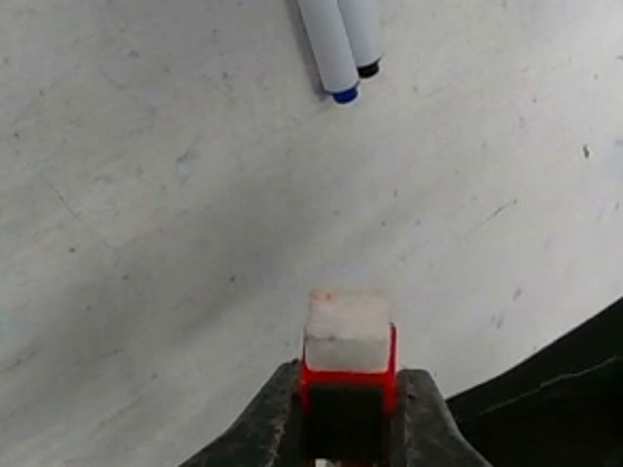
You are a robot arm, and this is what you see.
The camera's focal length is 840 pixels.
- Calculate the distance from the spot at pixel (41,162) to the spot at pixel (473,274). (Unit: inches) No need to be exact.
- approximately 8 inches
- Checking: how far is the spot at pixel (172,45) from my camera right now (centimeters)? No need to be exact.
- approximately 19 centimeters
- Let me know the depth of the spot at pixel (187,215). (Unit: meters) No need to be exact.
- approximately 0.21 meters
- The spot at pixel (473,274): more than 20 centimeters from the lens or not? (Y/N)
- Y
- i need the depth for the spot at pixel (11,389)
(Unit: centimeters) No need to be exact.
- approximately 18 centimeters
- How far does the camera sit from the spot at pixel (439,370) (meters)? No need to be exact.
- approximately 0.33 meters
